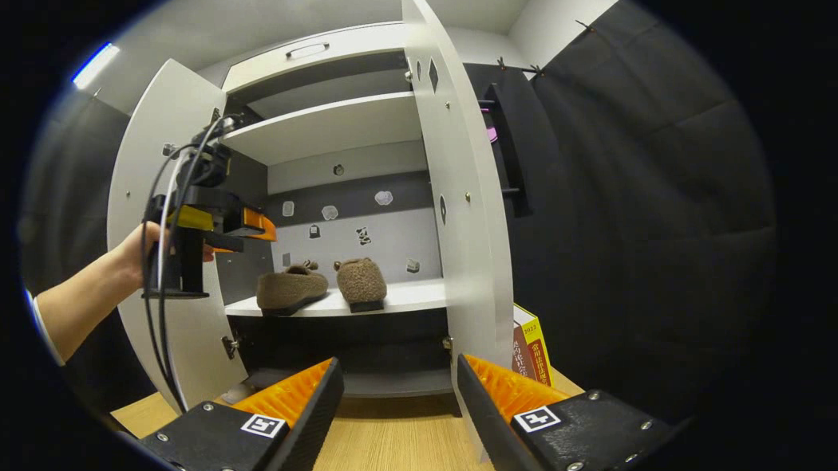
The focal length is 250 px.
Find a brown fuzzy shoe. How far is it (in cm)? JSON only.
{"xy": [358, 276], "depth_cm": 38.3}
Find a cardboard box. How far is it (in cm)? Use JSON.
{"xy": [532, 366], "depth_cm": 39.7}
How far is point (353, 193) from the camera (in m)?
0.732
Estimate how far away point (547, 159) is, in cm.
79.6
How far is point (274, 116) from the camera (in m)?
0.631
